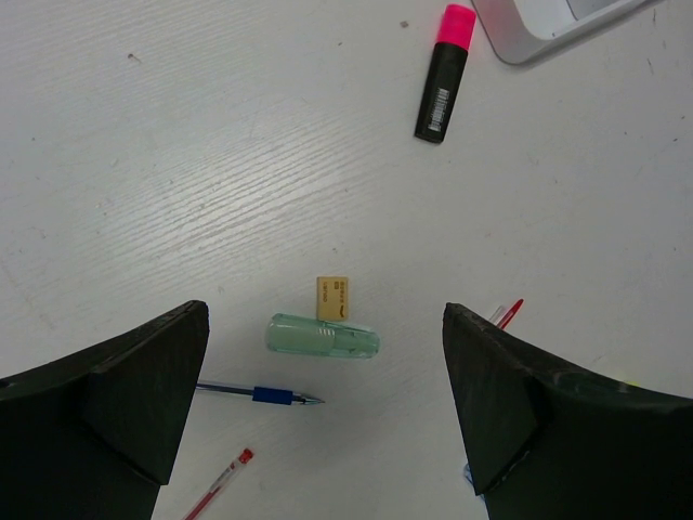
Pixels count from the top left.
So which is further, the point at (597, 326) or the tan eraser at (331, 297)? Reply in plain English.
The point at (597, 326) is farther.
Say the depth of the point at (175, 361). No need to be exact. Reply in plain English.
122 mm.
Range to the point at (178, 295)? No need to be exact. Reply in plain English.
Roughly 308 mm.
distance camera the point at (351, 247)
No need to be exact. Reply in plain English.
Looks like 330 mm.
